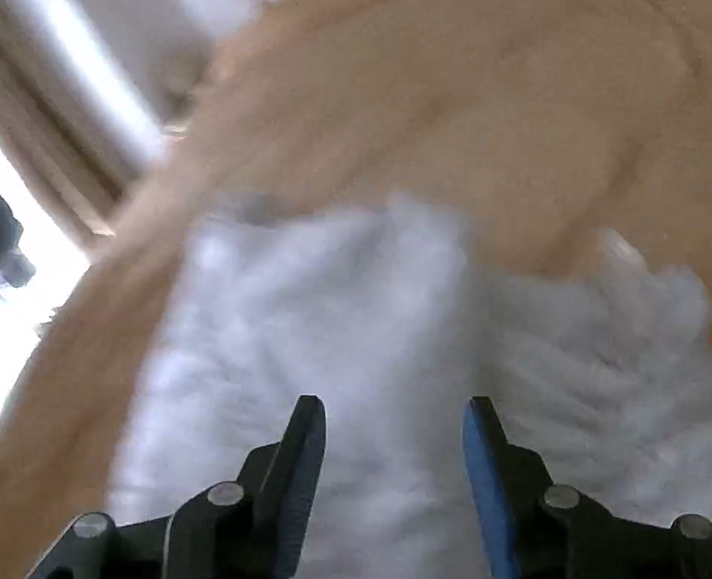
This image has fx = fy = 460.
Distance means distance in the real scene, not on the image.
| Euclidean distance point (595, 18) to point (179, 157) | 0.784 m |
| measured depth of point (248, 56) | 1.256 m |
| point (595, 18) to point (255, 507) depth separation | 0.433 m |
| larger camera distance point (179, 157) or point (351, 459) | Point (179, 157) |
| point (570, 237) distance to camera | 0.298 m |
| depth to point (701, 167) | 0.273 m |
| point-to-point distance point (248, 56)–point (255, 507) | 1.430 m |
